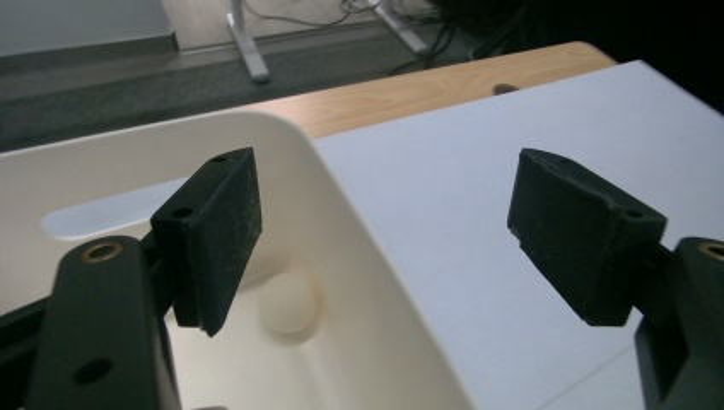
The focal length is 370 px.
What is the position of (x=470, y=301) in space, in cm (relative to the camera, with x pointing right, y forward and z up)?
(8.7, 29.8, -7.7)

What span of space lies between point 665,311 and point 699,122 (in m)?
0.614

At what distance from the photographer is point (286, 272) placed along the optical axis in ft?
0.912

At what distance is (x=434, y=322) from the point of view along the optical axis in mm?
284

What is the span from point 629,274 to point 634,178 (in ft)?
1.391

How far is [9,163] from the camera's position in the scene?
156mm

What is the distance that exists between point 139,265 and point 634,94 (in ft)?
2.160

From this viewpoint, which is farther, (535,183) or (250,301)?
(250,301)

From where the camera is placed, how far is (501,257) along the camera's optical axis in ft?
1.076

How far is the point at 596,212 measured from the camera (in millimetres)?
79

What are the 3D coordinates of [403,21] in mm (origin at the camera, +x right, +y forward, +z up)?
(235, 2058, 1026)

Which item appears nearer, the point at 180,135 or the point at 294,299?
the point at 180,135

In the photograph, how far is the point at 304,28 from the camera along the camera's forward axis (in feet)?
6.210

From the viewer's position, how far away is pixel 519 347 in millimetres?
279

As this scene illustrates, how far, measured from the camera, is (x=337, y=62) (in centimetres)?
174.4

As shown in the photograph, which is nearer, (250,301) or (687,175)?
(250,301)

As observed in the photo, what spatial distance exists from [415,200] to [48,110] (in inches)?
61.25

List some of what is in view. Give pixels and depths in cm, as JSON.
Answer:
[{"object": "small white ball", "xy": [287, 303], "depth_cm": 26.8}]
